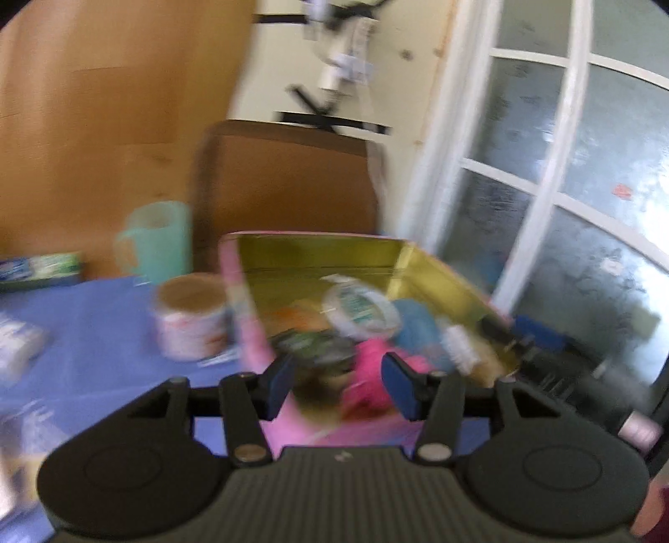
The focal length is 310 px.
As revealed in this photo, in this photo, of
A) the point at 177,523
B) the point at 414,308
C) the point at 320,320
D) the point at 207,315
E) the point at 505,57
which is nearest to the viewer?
the point at 177,523

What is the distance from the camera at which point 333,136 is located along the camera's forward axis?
0.475 metres

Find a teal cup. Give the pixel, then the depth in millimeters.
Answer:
[156,240], 338 millimeters

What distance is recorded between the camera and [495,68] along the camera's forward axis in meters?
0.451

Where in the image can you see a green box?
(42, 269)

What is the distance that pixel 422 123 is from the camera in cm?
56.2

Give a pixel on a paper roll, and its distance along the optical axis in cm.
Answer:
[190,317], 25.0 cm

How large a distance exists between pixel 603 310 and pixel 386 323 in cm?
34.1

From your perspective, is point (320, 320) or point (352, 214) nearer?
point (320, 320)

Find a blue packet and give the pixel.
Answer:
(413,326)

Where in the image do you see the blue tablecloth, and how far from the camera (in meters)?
(96, 326), 0.264 meters

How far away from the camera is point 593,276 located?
1.161 ft

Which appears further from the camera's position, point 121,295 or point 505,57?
point 505,57

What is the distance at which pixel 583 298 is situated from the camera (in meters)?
0.370

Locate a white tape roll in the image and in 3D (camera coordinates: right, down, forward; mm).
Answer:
(359, 307), at (19, 23, 348)

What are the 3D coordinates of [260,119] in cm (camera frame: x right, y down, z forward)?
(-12.3, -25.3, 41.3)

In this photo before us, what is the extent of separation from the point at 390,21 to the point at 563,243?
0.489 meters

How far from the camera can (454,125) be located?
548 millimetres

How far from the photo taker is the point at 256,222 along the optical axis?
463 mm

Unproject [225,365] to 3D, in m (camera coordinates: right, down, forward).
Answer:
(-0.109, 0.074, 0.270)

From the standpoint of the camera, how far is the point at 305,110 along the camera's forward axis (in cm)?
43.9

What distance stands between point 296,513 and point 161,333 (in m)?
0.269

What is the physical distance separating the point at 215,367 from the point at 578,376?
0.976 feet
